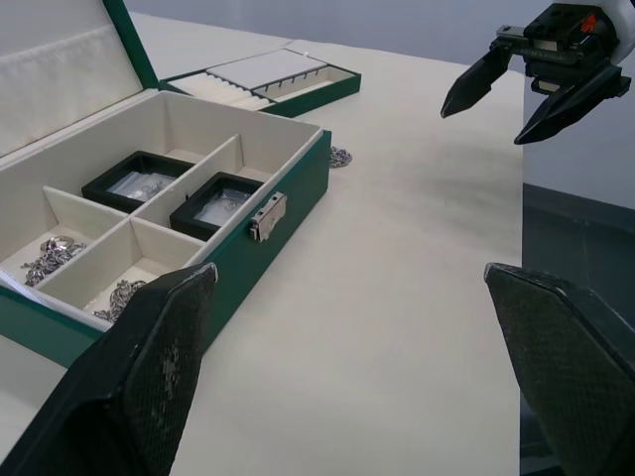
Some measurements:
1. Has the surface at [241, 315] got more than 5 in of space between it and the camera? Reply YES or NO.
YES
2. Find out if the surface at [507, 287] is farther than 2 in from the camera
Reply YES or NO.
YES
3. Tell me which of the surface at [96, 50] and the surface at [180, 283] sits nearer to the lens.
the surface at [180, 283]
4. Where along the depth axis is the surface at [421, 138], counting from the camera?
17.1 in
